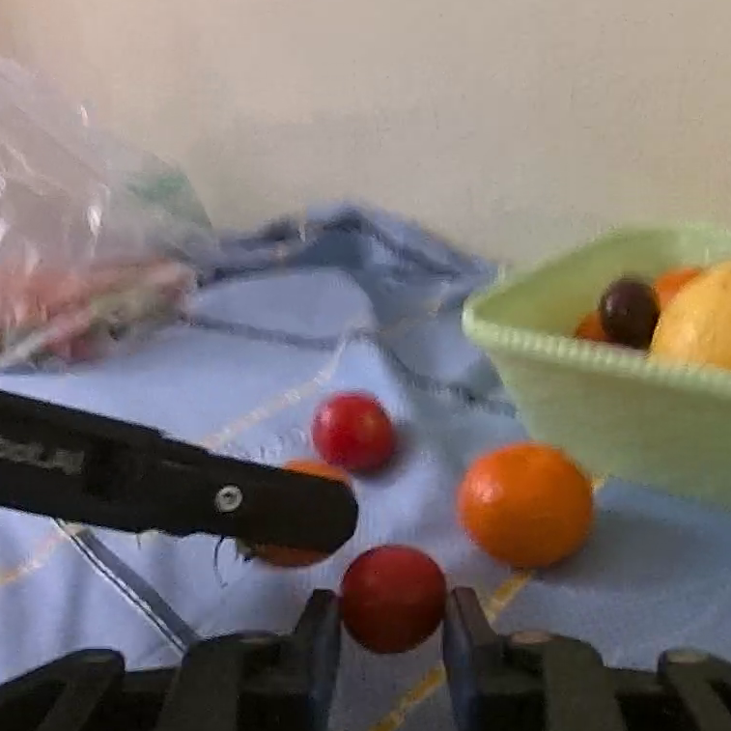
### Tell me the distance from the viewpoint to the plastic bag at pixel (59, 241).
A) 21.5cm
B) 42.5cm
B

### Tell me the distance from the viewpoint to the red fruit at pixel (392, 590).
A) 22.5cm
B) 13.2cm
B

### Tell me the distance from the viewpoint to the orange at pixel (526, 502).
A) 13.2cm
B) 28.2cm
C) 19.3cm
C

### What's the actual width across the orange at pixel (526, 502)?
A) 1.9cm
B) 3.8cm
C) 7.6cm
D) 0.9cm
B

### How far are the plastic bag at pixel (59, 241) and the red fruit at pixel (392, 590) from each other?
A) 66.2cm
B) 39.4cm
B

